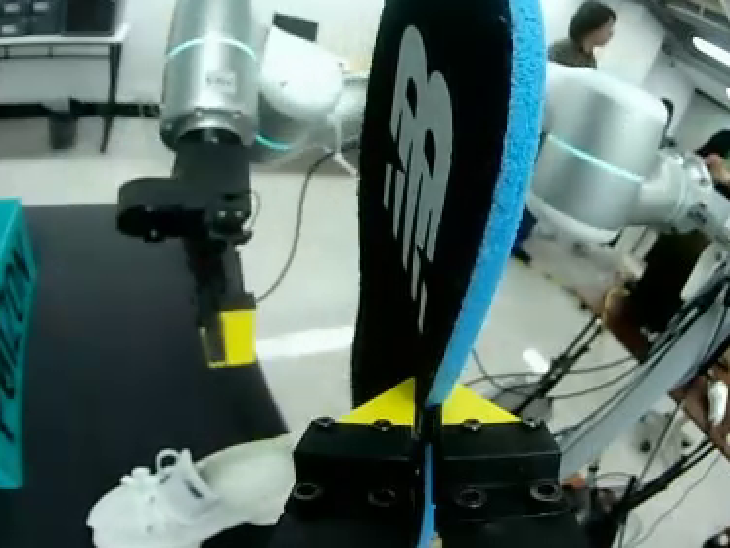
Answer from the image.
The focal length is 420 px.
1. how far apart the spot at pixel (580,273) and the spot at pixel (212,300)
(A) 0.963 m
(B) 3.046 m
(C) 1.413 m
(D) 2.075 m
B
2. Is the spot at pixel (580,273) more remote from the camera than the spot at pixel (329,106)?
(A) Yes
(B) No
A
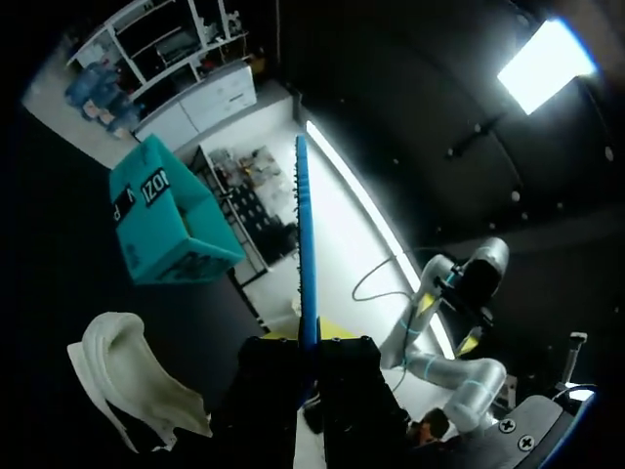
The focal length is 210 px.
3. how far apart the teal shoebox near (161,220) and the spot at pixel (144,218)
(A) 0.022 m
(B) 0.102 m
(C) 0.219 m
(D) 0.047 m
D
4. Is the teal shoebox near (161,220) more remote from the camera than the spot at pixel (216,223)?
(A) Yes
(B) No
B
